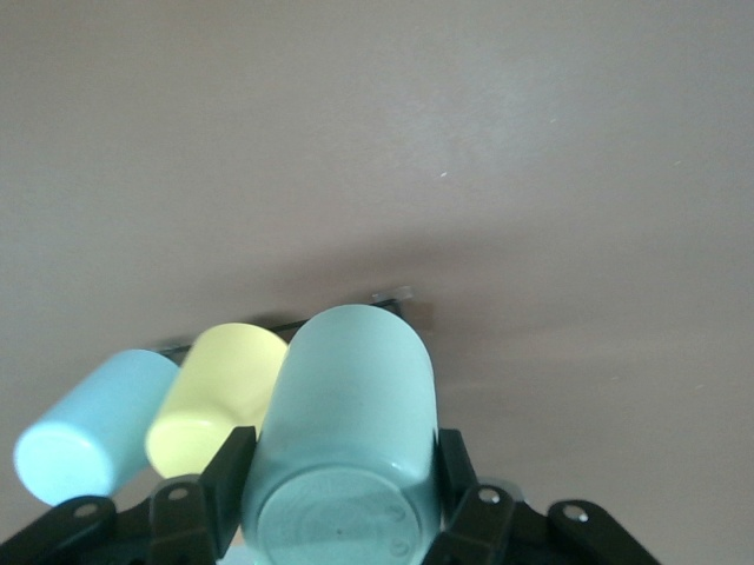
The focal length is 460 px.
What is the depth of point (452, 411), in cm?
39.3
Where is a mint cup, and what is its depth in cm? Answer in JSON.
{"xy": [346, 389], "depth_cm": 14.6}
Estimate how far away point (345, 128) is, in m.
0.350
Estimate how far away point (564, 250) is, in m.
0.357
